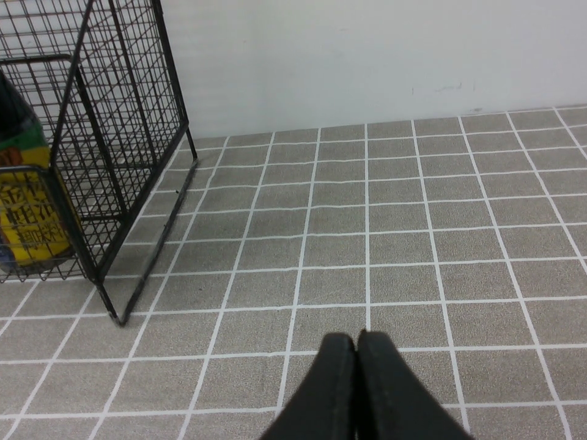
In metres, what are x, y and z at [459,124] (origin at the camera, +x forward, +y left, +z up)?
(0.552, -0.168, 0.097)

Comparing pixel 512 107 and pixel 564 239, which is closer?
pixel 564 239

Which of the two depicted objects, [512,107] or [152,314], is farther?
[512,107]

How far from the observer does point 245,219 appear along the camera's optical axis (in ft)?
1.508

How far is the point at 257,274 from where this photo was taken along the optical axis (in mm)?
396

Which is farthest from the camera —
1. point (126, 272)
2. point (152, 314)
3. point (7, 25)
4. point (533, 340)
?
point (7, 25)

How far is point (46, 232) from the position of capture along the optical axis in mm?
361

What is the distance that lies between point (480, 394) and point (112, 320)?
236 millimetres

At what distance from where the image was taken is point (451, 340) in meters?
0.318

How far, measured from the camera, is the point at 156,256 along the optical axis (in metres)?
0.432

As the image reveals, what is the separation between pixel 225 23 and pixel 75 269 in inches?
10.40

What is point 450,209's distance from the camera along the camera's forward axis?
1.411 feet

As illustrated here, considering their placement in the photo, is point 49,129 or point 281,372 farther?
point 49,129

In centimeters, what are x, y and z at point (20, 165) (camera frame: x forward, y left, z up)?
(30.7, 14.3, 2.9)

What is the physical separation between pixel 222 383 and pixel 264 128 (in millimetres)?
336

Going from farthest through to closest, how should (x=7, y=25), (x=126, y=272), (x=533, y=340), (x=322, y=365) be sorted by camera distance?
(x=7, y=25) → (x=126, y=272) → (x=533, y=340) → (x=322, y=365)

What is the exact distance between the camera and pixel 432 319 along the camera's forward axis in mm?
334

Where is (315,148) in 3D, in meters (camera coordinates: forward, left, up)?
(0.549, -0.022, 0.071)

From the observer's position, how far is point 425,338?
32.2cm

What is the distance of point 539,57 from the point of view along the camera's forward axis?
52.8 centimetres

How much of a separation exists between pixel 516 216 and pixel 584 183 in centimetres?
7.5

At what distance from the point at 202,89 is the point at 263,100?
6.3cm

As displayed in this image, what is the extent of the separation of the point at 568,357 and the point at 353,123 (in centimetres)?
35.0
